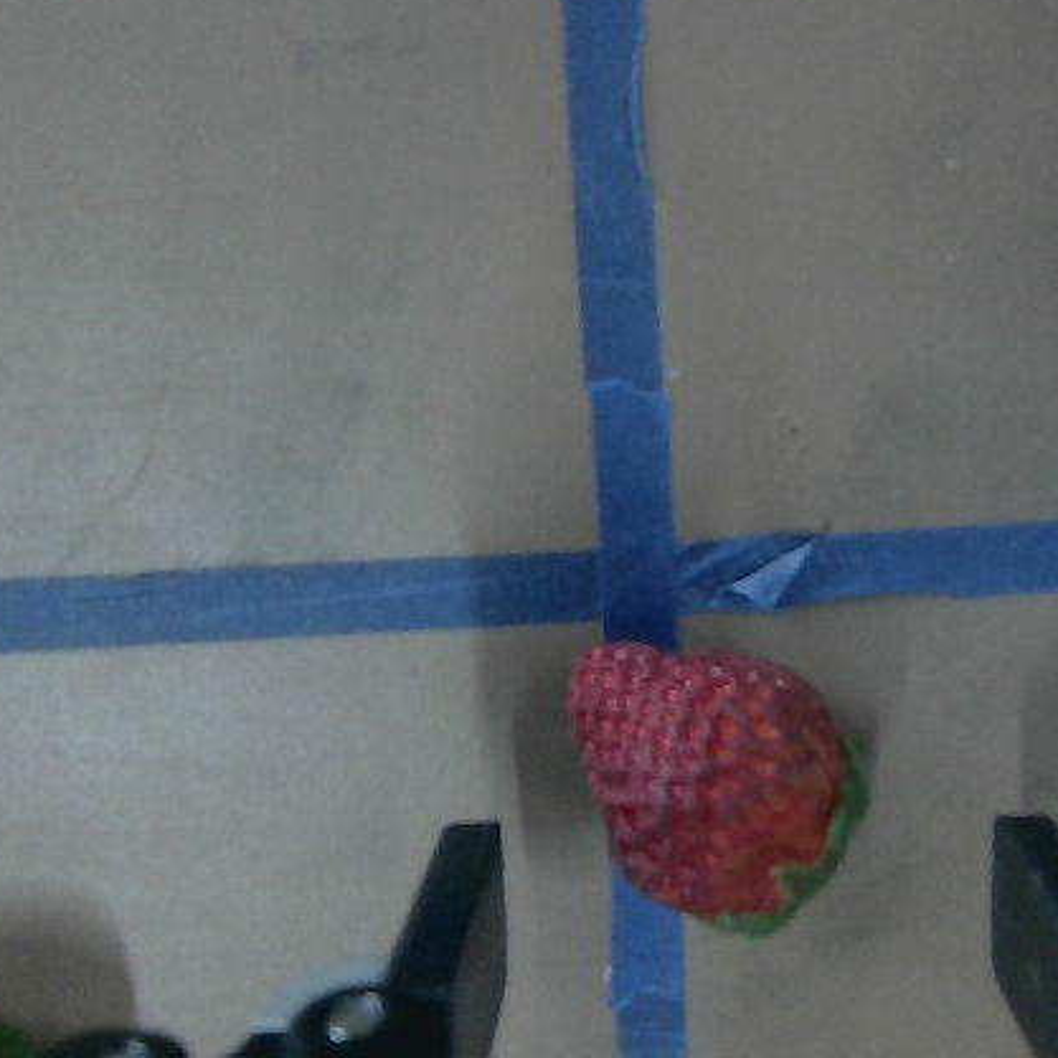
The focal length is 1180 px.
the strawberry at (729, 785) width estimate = 3.3 cm
